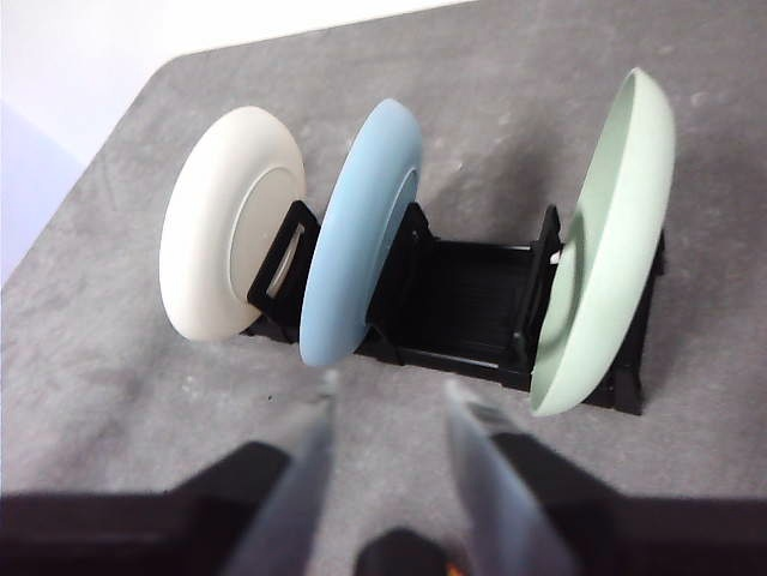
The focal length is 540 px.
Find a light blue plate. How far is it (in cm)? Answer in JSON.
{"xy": [376, 185], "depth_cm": 31.1}
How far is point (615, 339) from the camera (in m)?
0.240
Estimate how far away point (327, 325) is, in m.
0.326
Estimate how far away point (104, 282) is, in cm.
68.7
